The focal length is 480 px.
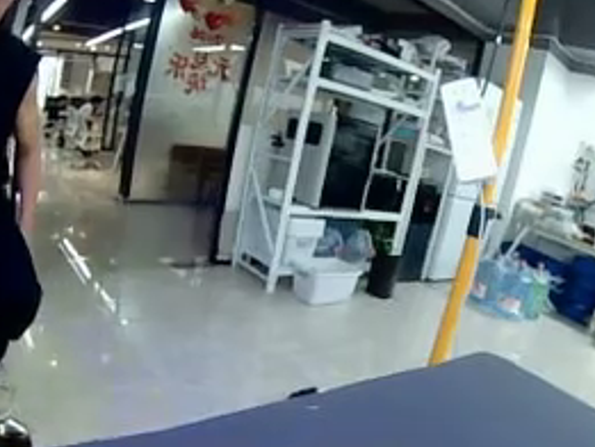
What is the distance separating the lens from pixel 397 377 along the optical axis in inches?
26.24

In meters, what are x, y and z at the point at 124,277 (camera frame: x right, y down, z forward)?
(-1.134, 0.314, 2.997)

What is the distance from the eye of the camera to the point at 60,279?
9.106 feet

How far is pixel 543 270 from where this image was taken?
3854 millimetres

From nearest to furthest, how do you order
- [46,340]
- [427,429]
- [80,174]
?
1. [427,429]
2. [46,340]
3. [80,174]

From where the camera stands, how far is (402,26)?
4.632m

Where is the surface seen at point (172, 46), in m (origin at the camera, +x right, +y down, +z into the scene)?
(-0.913, -1.315, 3.282)

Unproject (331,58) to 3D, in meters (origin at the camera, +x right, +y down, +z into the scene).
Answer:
(0.213, -1.142, 3.167)

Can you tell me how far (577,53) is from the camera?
431.1cm

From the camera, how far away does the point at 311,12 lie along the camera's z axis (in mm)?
3713

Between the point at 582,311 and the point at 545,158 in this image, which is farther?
the point at 545,158

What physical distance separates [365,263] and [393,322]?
24.45 inches

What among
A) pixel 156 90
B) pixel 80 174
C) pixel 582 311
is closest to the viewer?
pixel 156 90

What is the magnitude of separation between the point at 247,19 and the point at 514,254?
330.6 centimetres

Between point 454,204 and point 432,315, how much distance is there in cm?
124.4

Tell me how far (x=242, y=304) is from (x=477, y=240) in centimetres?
203.3

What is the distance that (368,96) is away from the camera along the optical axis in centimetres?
323.4

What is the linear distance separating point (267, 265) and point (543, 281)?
2.278 m

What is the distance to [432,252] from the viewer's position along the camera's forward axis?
162.96 inches

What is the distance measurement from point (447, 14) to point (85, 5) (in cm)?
345.6

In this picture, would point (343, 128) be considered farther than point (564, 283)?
No

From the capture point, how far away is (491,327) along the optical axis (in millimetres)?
3361
